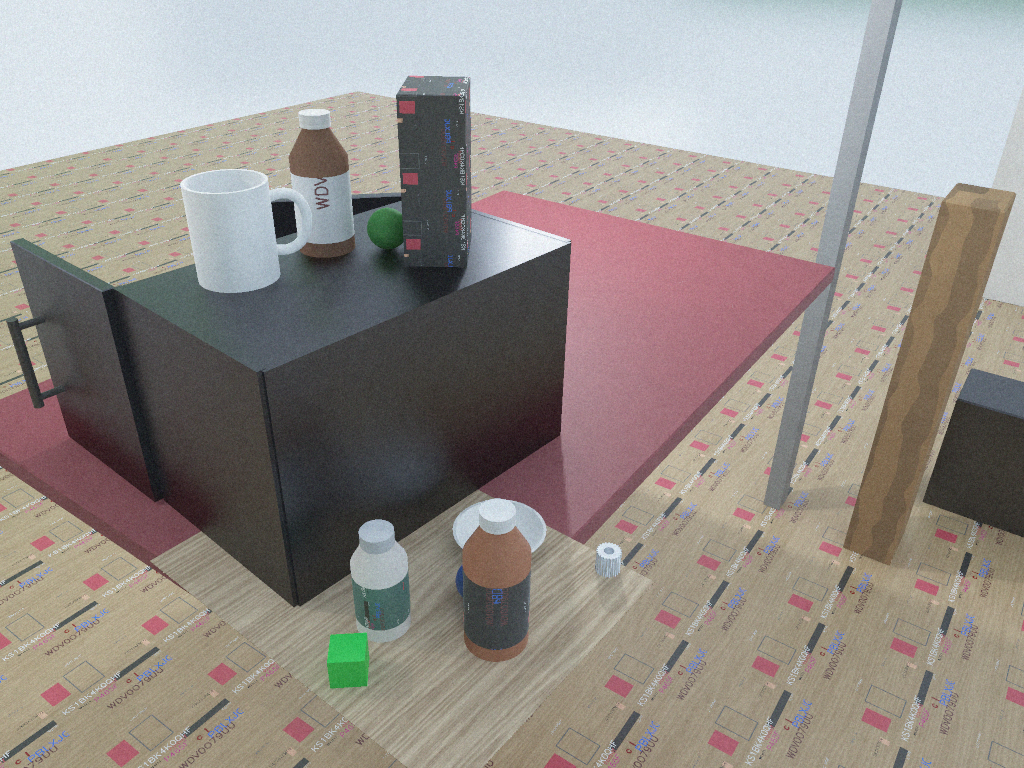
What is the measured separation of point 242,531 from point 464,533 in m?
0.22

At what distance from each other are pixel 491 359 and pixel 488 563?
259 mm

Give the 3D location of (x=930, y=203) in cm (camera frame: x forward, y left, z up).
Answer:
(444.2, -222.9, 96.2)

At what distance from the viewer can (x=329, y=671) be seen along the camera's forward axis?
69.0 centimetres

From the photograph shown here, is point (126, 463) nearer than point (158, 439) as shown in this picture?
No

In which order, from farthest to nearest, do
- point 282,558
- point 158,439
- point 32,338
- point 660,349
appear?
point 32,338, point 660,349, point 158,439, point 282,558

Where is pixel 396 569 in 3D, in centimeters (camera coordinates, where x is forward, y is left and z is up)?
(71.4, 9.9, -15.9)

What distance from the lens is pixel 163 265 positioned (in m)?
3.53

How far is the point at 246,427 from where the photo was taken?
2.301 ft

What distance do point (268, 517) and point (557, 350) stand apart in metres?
0.38

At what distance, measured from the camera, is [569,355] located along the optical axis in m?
1.22

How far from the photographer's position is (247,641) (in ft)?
5.83

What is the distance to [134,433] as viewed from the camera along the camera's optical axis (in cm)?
86.4

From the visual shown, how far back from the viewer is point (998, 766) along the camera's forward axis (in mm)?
1550

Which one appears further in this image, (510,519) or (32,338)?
(32,338)

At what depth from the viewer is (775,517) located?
216.3cm

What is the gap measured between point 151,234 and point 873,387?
3137mm
